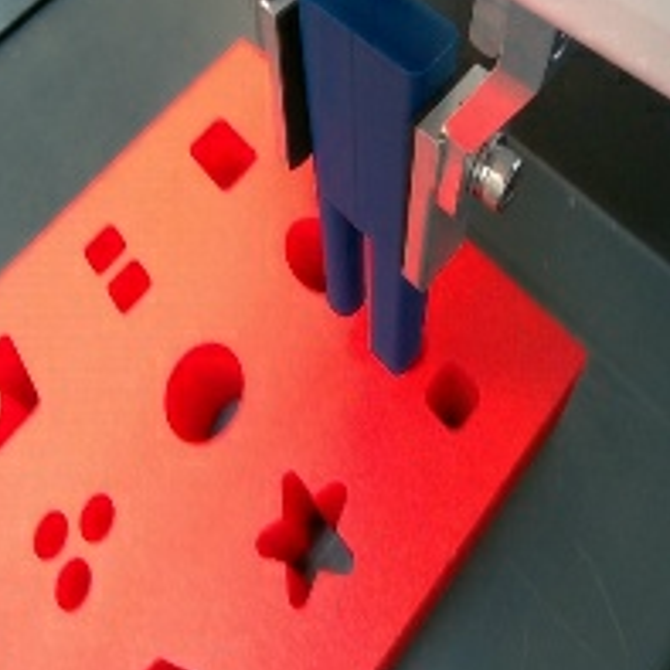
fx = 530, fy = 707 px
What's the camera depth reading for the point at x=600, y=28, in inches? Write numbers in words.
Three inches.

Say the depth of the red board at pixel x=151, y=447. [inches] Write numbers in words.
Nine inches.

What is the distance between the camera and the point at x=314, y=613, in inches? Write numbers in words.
Eight inches.

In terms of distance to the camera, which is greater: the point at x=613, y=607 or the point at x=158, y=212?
The point at x=158, y=212.

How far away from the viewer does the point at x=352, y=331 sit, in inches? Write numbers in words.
Nine inches.

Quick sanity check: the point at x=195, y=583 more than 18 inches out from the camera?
No.

